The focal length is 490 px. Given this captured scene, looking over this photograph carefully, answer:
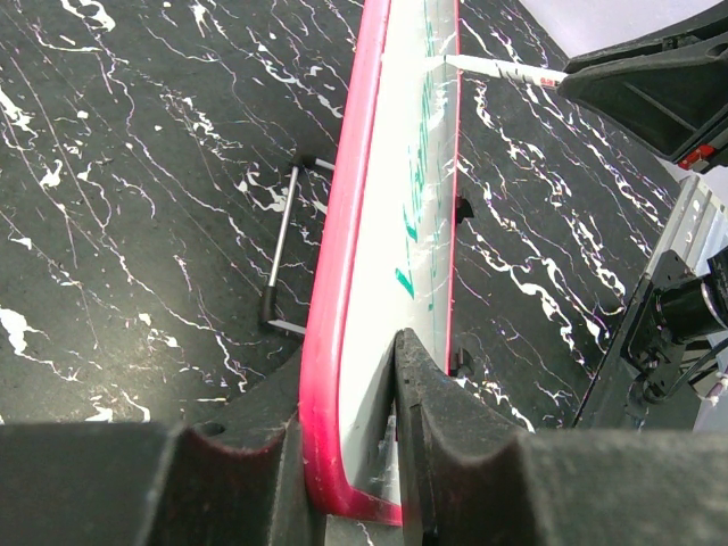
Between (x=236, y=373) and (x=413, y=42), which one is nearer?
(x=413, y=42)

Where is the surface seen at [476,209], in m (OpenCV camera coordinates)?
(0.110, -0.062, 0.482)

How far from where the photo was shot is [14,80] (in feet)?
1.071

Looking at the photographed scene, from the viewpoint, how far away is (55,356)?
27.9 centimetres

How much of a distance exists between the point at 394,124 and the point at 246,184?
272 millimetres

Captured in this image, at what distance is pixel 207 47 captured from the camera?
16.08 inches

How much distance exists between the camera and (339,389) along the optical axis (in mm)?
85

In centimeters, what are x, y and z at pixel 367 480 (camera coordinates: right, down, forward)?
(0.1, 4.3, 10.0)

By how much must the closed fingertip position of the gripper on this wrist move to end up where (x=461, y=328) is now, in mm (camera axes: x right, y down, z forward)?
(84, 28, 271)

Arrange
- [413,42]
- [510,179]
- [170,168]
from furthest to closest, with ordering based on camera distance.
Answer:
[510,179]
[170,168]
[413,42]

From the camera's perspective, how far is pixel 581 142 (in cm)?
61.6

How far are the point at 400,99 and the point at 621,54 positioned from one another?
0.717ft

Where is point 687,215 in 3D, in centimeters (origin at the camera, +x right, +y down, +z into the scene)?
(44.7, -7.9, 66.8)

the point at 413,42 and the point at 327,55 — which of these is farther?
the point at 327,55

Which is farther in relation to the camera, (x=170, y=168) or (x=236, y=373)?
(x=170, y=168)

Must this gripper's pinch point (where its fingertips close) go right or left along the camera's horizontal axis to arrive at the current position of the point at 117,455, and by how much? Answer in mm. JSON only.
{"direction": "left", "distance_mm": 16}

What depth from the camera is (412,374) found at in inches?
4.01

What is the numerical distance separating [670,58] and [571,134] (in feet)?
1.225

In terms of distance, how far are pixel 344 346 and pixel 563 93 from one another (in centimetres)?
27.4

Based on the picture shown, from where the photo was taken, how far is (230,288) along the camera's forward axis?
34.1 cm

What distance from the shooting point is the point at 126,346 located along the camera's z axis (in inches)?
11.74

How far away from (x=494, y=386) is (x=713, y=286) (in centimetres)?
27.2

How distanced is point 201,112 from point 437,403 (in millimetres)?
359

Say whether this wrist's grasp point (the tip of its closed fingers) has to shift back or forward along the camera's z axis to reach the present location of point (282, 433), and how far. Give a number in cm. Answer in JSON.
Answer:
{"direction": "back", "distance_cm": 7.7}

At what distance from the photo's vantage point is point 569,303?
49.4 cm

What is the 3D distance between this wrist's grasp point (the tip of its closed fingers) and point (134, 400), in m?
0.202

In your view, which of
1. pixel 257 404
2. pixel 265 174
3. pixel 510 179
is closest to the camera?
pixel 257 404
